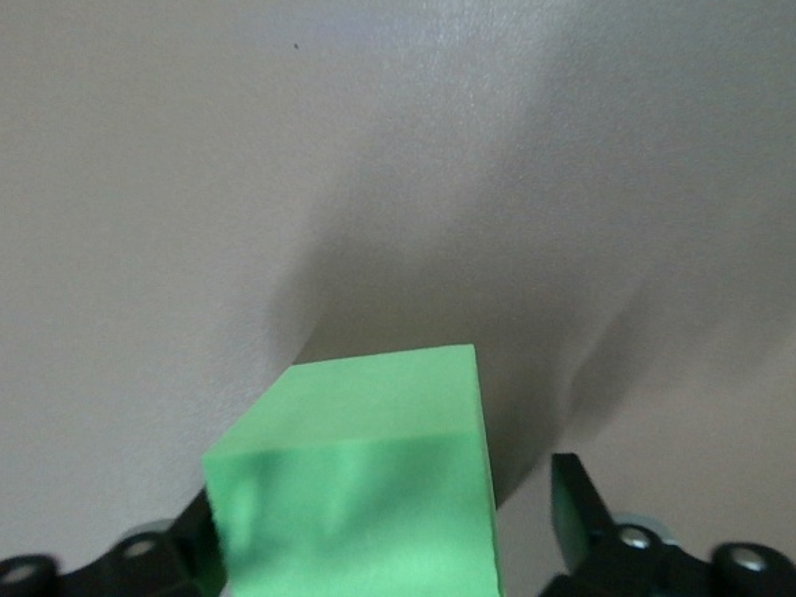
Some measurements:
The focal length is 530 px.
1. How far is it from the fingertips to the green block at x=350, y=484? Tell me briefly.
Distance from the claw tips to the green block at x=350, y=484 is estimated at 6.1 centimetres.
